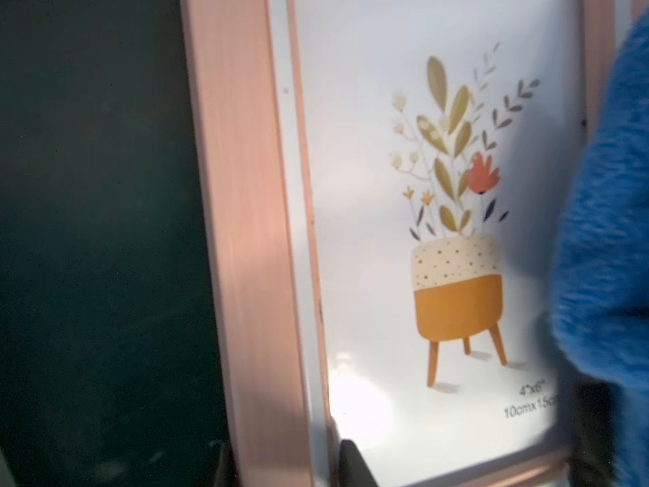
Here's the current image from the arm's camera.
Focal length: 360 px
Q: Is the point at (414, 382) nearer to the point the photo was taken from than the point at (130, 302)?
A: No.
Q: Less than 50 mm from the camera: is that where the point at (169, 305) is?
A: No.
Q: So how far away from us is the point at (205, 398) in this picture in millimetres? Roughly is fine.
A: 95
